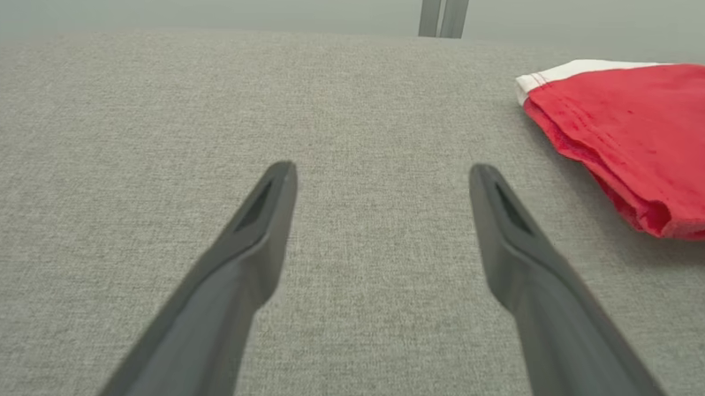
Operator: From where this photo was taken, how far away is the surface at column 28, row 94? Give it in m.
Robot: Around 0.315 metres.
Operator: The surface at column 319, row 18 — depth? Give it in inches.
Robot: Estimated at 28.3 inches.
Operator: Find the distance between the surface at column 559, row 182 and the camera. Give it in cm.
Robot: Maybe 25.4 centimetres.
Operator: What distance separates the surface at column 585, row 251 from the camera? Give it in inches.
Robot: Around 8.6 inches.
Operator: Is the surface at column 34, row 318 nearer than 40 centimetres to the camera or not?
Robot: yes
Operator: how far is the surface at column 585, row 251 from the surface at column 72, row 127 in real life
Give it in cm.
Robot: It's about 31.8 centimetres.
